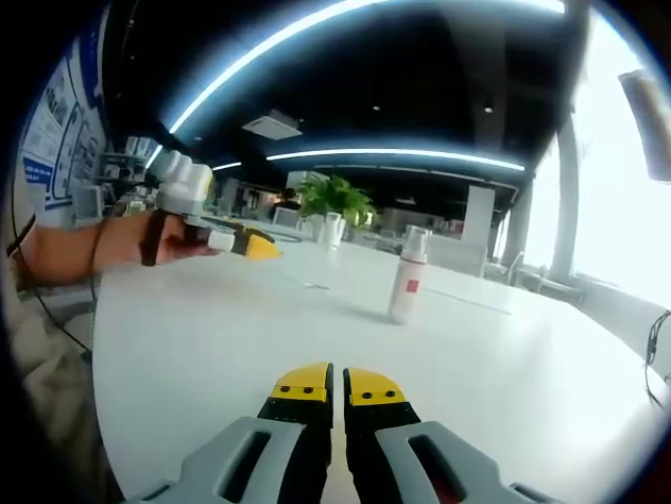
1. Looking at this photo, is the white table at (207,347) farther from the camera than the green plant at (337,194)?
no
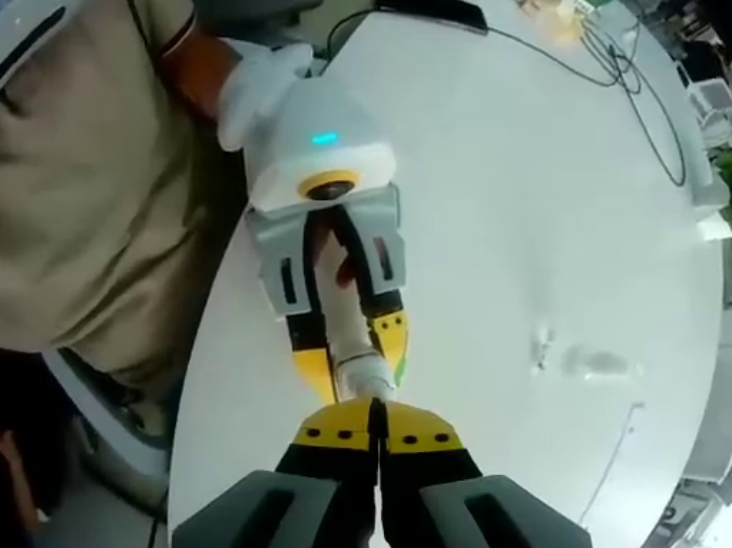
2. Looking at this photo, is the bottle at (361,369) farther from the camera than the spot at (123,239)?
no
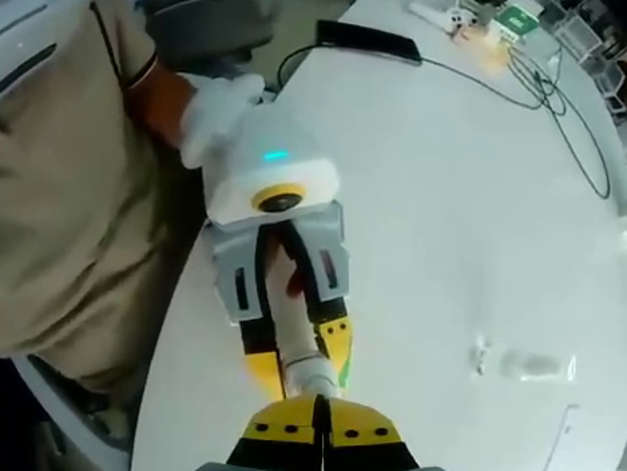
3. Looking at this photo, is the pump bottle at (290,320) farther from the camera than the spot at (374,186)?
no
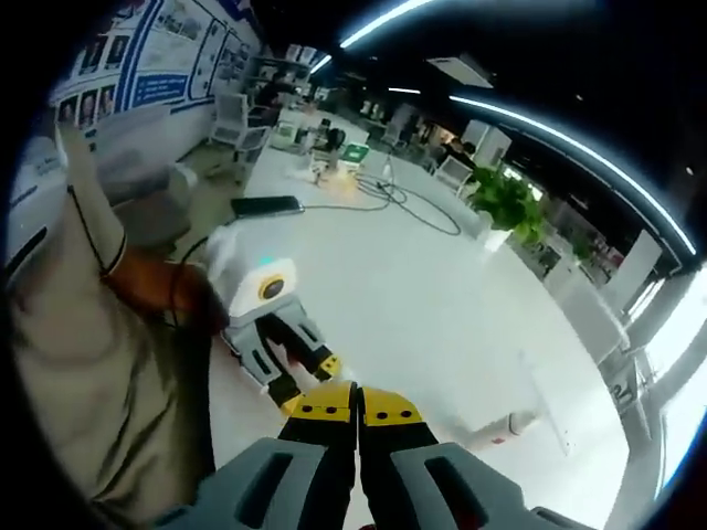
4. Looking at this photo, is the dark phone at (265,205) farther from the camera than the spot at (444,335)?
yes
